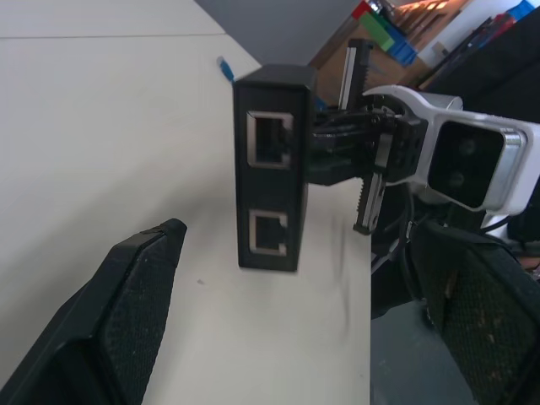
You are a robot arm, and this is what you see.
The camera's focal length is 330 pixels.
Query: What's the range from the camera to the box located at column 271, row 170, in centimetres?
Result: 10 centimetres
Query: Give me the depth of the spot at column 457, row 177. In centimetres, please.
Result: 16 centimetres
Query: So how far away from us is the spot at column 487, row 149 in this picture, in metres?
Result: 0.15 metres
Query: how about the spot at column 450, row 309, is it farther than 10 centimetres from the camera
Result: no
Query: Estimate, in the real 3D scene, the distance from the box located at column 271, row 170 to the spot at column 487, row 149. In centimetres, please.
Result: 11 centimetres
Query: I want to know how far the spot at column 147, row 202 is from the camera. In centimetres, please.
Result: 24 centimetres
